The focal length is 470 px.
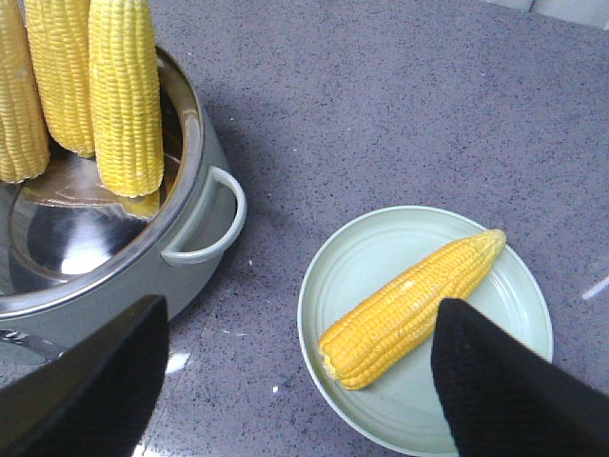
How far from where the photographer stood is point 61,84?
0.345 metres

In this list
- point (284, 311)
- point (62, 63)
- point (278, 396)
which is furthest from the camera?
point (284, 311)

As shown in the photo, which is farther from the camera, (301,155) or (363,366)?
(301,155)

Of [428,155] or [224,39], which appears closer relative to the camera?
[428,155]

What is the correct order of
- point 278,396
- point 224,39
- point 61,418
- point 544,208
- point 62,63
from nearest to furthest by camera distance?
point 61,418 → point 62,63 → point 278,396 → point 544,208 → point 224,39

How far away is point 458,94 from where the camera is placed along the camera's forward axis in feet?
1.665

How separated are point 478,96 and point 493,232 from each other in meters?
0.186

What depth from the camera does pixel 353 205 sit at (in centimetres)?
44.9

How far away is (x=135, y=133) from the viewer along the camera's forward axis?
1.133 feet

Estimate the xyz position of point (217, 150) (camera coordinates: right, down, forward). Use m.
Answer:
(-0.064, -0.045, 0.342)

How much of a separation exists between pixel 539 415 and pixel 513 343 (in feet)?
0.078

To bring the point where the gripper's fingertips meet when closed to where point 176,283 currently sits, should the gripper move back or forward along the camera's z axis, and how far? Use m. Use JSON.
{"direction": "forward", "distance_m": 0.218}

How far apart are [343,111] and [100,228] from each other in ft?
0.863

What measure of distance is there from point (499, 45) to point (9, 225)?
1.724 ft

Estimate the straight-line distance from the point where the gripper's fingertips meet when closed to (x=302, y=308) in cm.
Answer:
26.2

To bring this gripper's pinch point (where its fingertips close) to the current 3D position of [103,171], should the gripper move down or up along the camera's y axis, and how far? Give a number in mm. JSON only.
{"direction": "up", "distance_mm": 62}

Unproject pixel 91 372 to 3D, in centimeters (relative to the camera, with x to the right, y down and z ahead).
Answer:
(-3.6, 2.7, 8.0)

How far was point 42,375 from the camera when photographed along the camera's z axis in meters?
0.079

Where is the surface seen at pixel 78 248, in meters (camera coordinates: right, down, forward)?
(-0.189, 0.030, 0.396)

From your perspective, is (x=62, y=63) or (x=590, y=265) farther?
(x=590, y=265)

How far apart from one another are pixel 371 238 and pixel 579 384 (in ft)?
1.105

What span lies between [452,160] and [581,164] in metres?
0.124

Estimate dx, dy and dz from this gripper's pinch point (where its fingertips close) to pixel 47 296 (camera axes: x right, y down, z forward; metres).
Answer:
(-0.150, 0.018, 0.156)

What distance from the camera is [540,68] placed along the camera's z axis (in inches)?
20.58

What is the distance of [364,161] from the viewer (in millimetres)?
471

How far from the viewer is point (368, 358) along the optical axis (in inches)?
13.42

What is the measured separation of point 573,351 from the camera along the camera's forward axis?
0.387m
